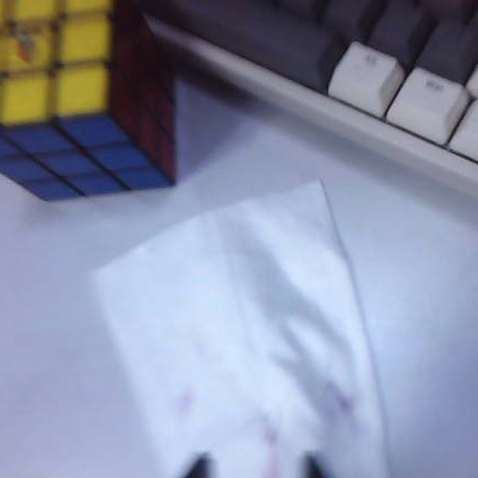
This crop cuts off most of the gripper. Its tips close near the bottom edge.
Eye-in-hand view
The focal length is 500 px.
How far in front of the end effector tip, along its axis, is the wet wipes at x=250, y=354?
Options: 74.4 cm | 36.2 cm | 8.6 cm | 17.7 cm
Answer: 8.6 cm
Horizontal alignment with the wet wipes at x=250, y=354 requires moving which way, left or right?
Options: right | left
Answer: left
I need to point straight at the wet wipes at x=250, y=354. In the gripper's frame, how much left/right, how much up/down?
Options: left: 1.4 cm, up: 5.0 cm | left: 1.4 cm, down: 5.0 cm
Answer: left: 1.4 cm, down: 5.0 cm
